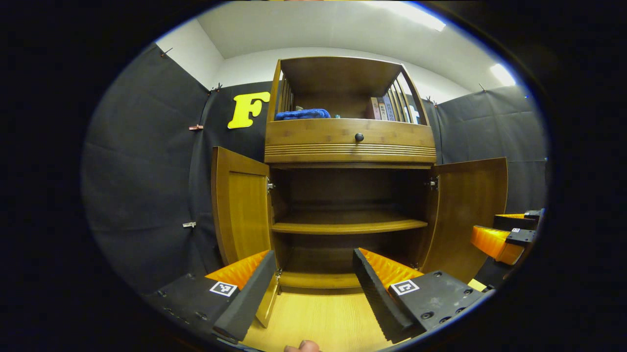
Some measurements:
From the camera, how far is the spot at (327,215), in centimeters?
65.8 centimeters
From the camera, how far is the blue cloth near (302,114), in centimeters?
51.0 centimeters
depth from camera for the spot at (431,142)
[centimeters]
40.1 centimeters
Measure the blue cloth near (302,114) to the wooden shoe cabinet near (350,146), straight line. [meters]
0.221 meters
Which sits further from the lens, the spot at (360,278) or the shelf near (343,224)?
the shelf near (343,224)
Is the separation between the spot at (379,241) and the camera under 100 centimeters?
yes
